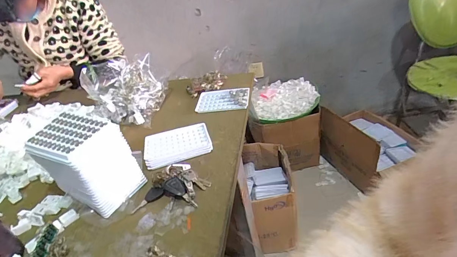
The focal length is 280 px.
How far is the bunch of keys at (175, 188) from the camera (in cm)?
47.5
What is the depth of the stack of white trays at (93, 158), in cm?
48.0
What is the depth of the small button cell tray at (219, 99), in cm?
71.5
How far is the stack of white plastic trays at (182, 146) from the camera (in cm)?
57.8
